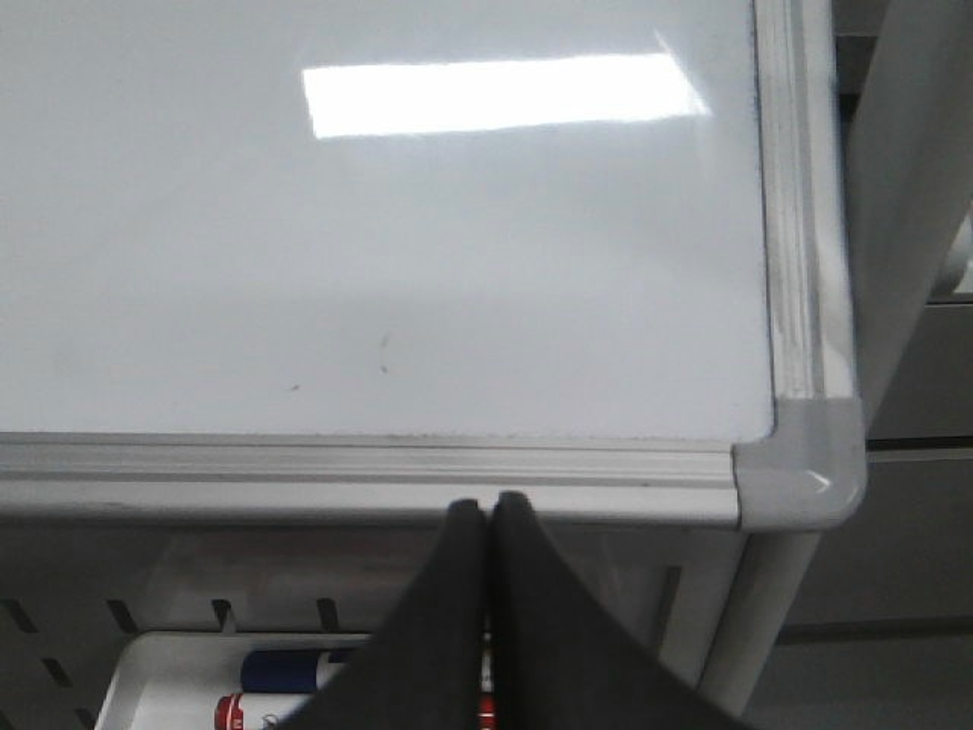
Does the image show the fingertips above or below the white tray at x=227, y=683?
above
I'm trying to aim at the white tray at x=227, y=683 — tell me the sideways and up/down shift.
left 4.1 in / down 6.2 in
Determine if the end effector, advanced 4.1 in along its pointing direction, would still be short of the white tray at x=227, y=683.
yes
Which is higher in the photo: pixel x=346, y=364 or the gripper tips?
pixel x=346, y=364
